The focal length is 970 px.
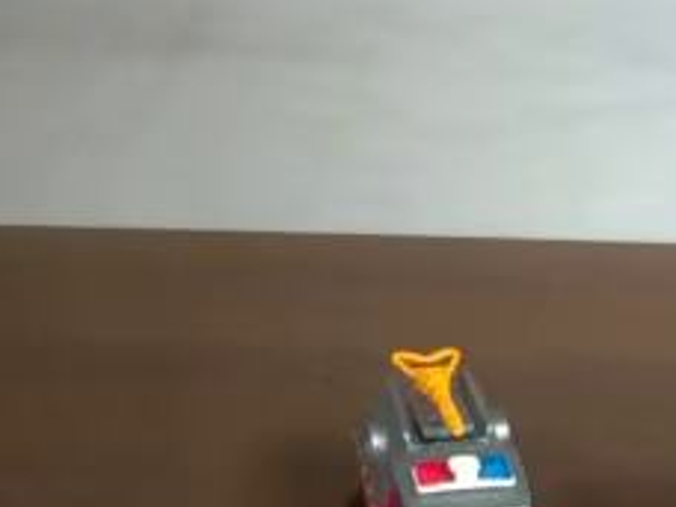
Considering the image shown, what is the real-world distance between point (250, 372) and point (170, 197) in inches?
7.91

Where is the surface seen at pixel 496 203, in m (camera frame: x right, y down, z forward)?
(0.101, -0.031, 0.614)

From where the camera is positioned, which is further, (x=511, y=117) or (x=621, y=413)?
(x=511, y=117)

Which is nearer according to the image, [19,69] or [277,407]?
[277,407]

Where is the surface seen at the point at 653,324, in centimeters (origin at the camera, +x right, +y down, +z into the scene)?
(17.0, 3.9, 50.9)

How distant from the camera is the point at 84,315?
0.534 metres

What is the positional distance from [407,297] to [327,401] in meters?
0.115

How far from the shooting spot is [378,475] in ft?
1.019

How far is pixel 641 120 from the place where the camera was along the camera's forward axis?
583mm

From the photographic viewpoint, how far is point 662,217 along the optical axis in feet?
1.981

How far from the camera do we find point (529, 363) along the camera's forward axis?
1.562 feet

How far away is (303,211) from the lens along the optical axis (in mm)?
631

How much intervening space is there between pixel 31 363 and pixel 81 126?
0.639 feet

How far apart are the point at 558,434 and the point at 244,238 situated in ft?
0.902

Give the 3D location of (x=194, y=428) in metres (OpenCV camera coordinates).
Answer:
(-0.064, 0.079, 0.430)

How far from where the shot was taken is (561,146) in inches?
23.42

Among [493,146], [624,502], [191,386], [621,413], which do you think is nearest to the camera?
[624,502]

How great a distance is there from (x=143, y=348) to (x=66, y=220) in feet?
0.620

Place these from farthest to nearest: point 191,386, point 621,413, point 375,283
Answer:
point 375,283, point 191,386, point 621,413

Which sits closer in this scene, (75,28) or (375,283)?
(375,283)

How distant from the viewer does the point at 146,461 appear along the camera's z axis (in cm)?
40.7

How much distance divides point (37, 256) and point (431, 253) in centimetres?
24.4

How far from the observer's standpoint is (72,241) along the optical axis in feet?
2.052
